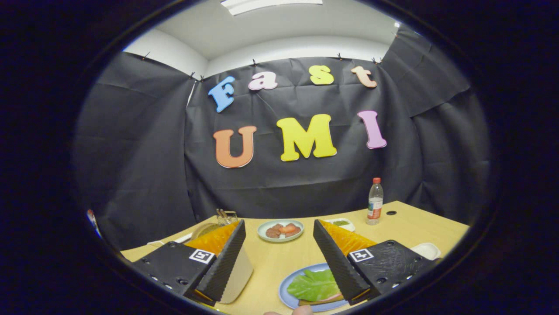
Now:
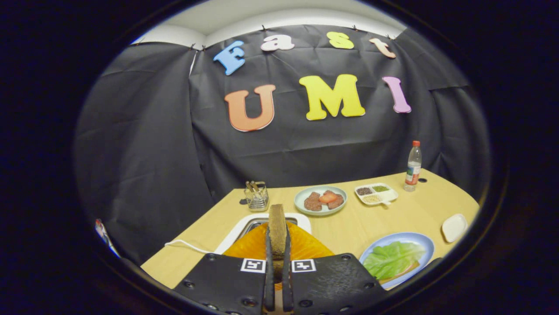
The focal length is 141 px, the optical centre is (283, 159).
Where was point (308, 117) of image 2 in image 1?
[282, 158]
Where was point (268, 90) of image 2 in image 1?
[250, 131]
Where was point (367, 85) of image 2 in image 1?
[341, 124]
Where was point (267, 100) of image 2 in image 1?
[248, 141]
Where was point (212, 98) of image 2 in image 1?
[203, 133]
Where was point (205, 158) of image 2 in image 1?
[193, 185]
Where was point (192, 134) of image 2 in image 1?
[183, 164]
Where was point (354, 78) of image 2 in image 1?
[328, 117]
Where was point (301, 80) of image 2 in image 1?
[278, 123]
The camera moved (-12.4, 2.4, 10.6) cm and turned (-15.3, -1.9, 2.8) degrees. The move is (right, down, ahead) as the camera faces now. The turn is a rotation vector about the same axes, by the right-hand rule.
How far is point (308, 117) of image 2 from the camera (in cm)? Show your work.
Match in image 1: (282, 158)
Lens distortion: too large to triangulate
Depth by eye ≈ 74.1 cm
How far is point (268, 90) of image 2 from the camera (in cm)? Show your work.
Match in image 1: (250, 131)
Lens distortion: too large to triangulate
Depth by eye ≈ 73.3 cm
